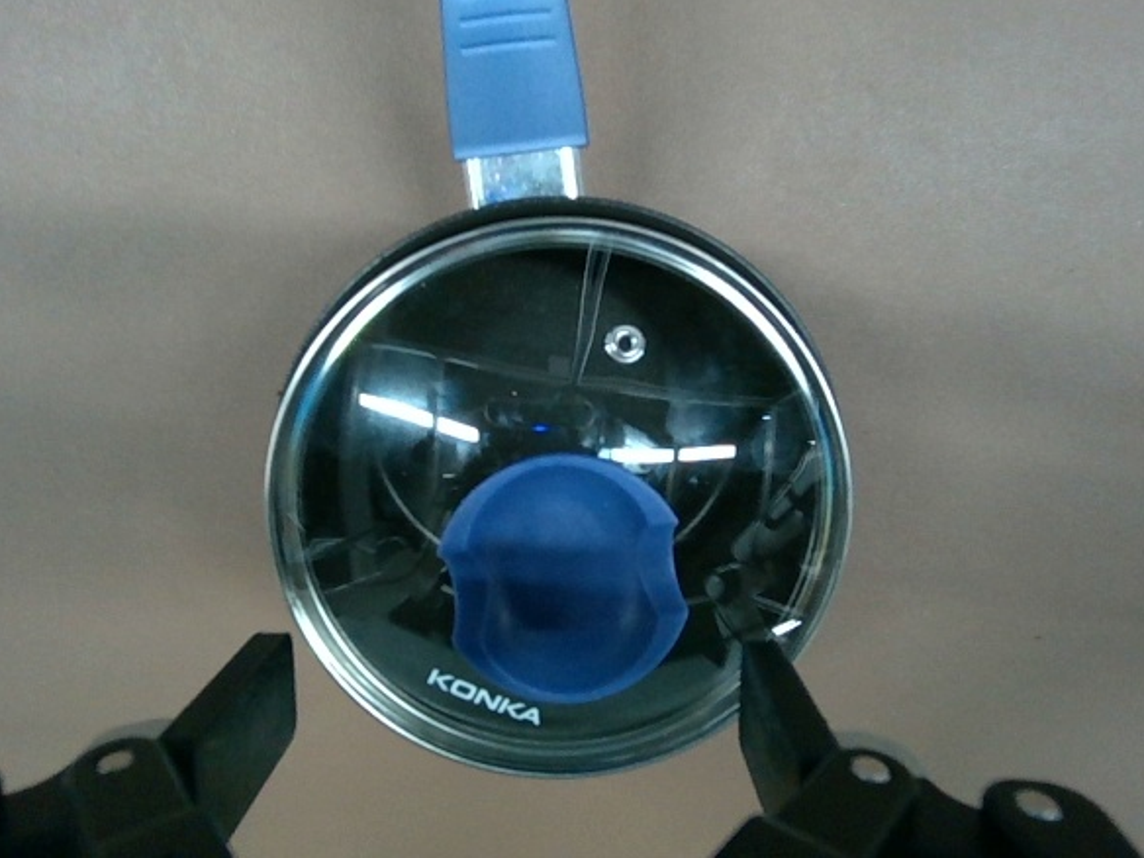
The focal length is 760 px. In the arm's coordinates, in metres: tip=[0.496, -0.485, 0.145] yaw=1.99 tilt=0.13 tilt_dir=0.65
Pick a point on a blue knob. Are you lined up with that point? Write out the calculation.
Blue knob: pixel (565, 574)
Where the gripper would land: (520, 642)
Gap right in the picture ≈ 0.011 m
Gap up in the picture ≈ 0.016 m
Picture right, in the arm's axes = (cos(yaw), sin(yaw)) = (cos(1.99), sin(1.99)) = (-0.407, 0.913)
Picture up, in the arm's axes = (-sin(yaw), cos(yaw)) = (-0.913, -0.407)
Move = gap right × picture right + gap up × picture up = 0.011 × (-0.407, 0.913) + 0.016 × (-0.913, -0.407) = (-0.019, 0.004) m
Target = tip + move = (0.496, -0.485) + (-0.019, 0.004) = (0.477, -0.481) m
Length of the move = √((-0.019)² + 0.004²) = 0.019 m
Lined up (within 0.02 m)? 0.019 < 0.02, so yes
